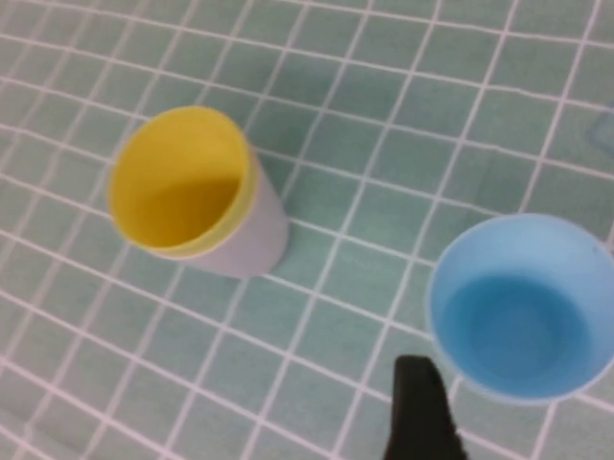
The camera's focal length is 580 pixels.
Question: Is the spot at [447, 214] less than 78 centimetres from the camera?
A. No
B. Yes
Answer: B.

Question: What depth would a depth sensor at the camera report for the spot at [44, 354]?
A. 5.5 centimetres
B. 40.7 centimetres
C. 20.9 centimetres
D. 10.7 centimetres
Answer: B.

Question: how far between the spot at [321, 73] and the spot at [44, 354]
A. 18.3 centimetres
B. 12.0 centimetres
C. 42.1 centimetres
D. 27.7 centimetres
Answer: D.

Question: How far is the spot at [599, 247] from me, looking through this camera?
A. 16.0 centimetres
B. 24.4 centimetres
Answer: B.

Question: What's the z-distance of the spot at [63, 384] from the camera?
A. 18.0 centimetres
B. 8.3 centimetres
C. 86.1 centimetres
D. 39.4 centimetres
Answer: D.

Question: Could you estimate how far the spot at [321, 73] is from the camera?
A. 41.4 centimetres
B. 28.4 centimetres
C. 60.3 centimetres
D. 87.7 centimetres
Answer: A.

Question: Range to the spot at [536, 436]?
A. 55.1 centimetres
B. 30.2 centimetres
Answer: B.

